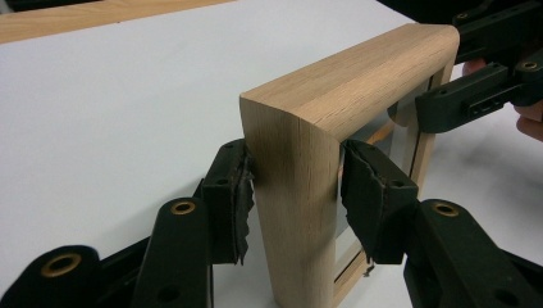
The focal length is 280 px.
- how far away is the point at (233, 221) from the camera in this shot
(in inches) Roughly is fine.
- Approx. 3in
- Estimate the camera's range to the point at (92, 146). (in inches) Roughly is fine.
- Approx. 8in
- Does the point at (103, 190) sit beyond the 15in mark from the camera? True or false?
- False
- Please compute the straight-line distance between the point at (392, 96) and the point at (360, 14). (in inches) Roughly is fine.
- Approx. 16in
- Verify: the point at (392, 96) has smaller depth from the camera than the point at (46, 166). True or false?
- True
- How far is the point at (360, 14) from where the picture was taken? (in inches) Roughly is fine.
- Approx. 17in
